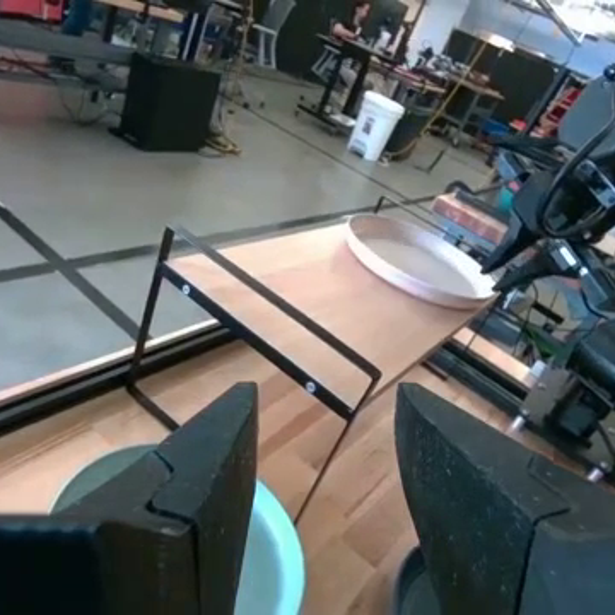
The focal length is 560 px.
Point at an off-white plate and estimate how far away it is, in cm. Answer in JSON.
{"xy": [400, 250], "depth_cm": 68.8}
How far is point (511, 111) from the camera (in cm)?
483.3
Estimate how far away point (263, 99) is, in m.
5.70
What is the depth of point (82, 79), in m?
3.68
